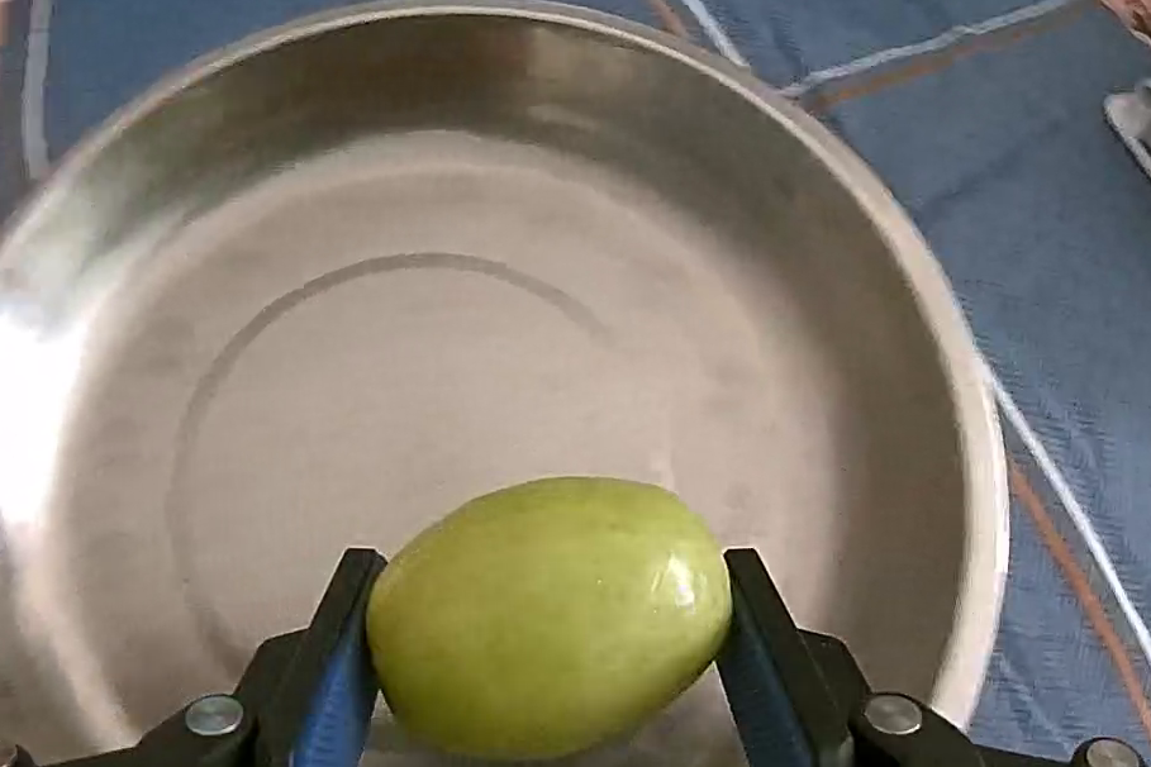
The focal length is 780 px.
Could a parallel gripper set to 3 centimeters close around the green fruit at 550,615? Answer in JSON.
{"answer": false}
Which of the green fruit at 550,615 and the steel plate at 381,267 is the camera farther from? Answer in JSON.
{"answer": "steel plate"}
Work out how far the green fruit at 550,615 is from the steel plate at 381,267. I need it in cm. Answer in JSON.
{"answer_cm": 12.3}
